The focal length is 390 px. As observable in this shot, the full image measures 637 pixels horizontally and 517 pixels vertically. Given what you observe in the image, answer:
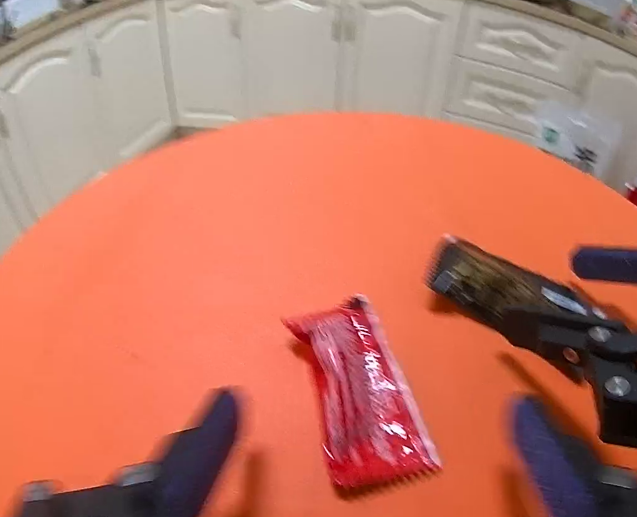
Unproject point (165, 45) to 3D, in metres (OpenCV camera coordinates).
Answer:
(-0.480, -0.639, 0.995)

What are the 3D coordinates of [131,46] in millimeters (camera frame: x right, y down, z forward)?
(-536, -582, 881)

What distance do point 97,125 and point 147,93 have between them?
0.654ft

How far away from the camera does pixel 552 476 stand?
0.07 metres

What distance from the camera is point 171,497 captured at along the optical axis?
6.7 cm

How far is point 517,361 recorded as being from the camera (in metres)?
0.13

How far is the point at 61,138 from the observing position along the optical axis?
78.9cm

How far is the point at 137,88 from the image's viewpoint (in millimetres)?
966

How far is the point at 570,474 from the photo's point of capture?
0.06 meters

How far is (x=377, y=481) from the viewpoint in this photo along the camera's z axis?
4.03 inches

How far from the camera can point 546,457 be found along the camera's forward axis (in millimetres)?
70

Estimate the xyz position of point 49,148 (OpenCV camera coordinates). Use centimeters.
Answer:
(-66.5, -26.9, 76.4)

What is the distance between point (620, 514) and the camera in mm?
43

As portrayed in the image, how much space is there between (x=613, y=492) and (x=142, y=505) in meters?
0.09
